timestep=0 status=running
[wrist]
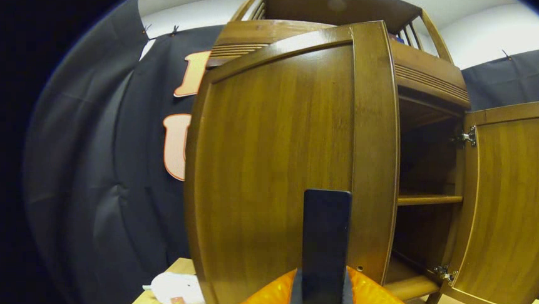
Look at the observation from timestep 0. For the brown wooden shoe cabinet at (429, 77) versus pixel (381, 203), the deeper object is the brown wooden shoe cabinet at (429, 77).
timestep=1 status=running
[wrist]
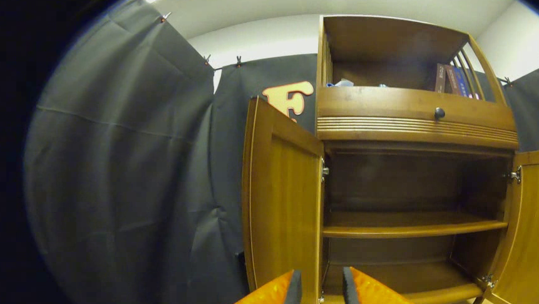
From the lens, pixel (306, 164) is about 34.1 centimetres away.
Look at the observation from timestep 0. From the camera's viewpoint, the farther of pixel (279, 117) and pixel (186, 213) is pixel (186, 213).
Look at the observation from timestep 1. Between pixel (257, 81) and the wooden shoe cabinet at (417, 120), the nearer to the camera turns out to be the wooden shoe cabinet at (417, 120).
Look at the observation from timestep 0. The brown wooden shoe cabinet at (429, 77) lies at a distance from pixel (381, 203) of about 37.5 centimetres.
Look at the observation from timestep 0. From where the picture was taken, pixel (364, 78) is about 14.4 centimetres away.
